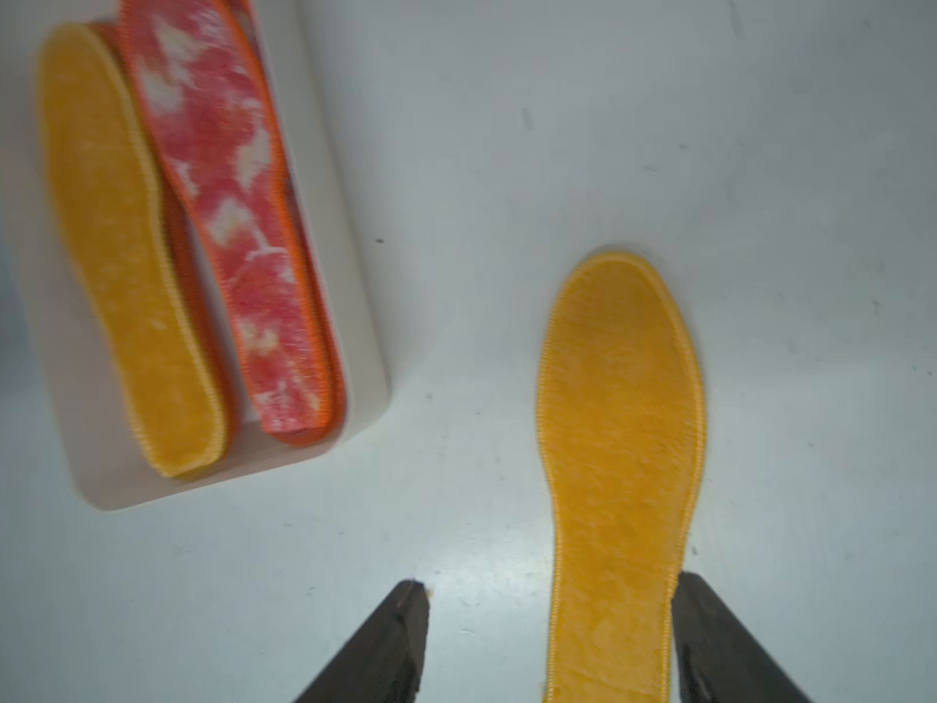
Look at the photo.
Q1. Relative to the yellow insole located at 619,408, does the gripper go toward or away from it when sliding slightly left in the camera's view?
A1. away from

Q2. From the camera's view, can you rule out the yellow insole located at 619,408 being to the right of the orange-edged insole located at 194,67?
A2. no

Q3. As the wrist camera sees it, which direction, right or left, brings the gripper toward contact with the orange-edged insole located at 194,67?
A3. left

